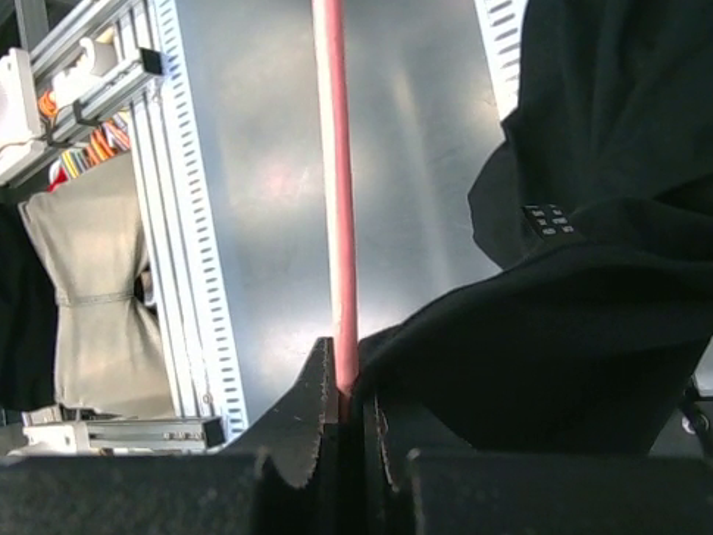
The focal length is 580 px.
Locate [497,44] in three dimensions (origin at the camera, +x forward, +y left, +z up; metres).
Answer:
(0.424, -0.104, 0.164)

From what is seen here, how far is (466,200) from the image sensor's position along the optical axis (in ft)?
1.463

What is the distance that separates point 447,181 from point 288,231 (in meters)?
0.176

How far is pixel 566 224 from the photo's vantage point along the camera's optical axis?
35.5 cm

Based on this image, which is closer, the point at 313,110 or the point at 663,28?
the point at 663,28

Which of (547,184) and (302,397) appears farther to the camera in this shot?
(547,184)

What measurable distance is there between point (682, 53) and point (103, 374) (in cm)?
92.7

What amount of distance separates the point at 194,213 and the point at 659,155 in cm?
48.4

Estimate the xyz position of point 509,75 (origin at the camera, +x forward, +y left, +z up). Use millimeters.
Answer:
(420, -112, 140)

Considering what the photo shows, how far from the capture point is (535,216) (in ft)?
1.180

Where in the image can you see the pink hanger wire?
(331, 135)

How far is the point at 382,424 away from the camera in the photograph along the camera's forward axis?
3.41 inches

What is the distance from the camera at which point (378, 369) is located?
113 mm

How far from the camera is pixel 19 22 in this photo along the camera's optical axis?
2.098 meters

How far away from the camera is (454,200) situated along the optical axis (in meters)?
0.452

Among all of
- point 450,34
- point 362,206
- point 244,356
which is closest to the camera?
point 450,34

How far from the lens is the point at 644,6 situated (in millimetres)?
326
